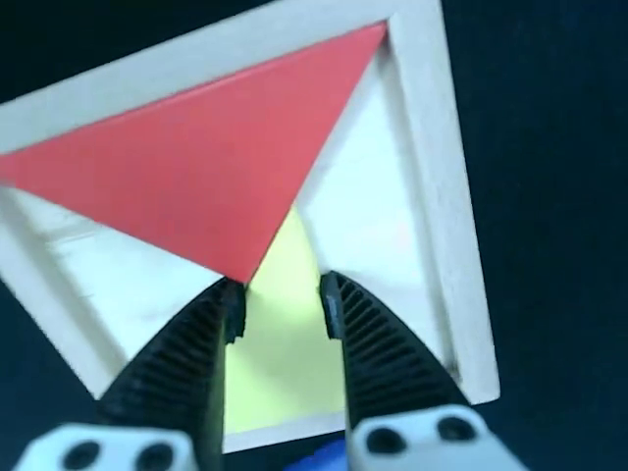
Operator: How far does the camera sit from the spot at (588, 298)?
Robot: 5.6 inches from the camera.
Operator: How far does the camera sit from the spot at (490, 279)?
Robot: 5.4 inches from the camera.
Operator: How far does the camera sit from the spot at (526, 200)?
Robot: 5.0 inches from the camera.
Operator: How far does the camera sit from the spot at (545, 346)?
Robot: 5.9 inches from the camera.
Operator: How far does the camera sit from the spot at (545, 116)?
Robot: 4.6 inches from the camera.
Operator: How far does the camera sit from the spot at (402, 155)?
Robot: 4.8 inches from the camera.
